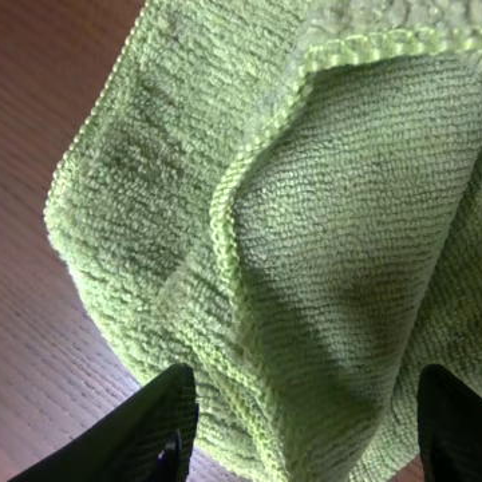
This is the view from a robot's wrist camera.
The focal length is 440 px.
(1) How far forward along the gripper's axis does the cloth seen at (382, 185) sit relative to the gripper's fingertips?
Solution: 1.8 centimeters
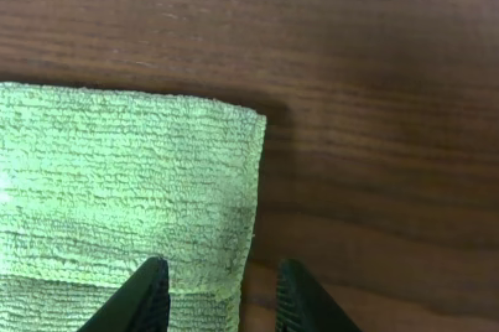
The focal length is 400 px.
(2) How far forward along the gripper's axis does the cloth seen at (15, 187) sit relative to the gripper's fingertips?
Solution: 4.9 centimeters
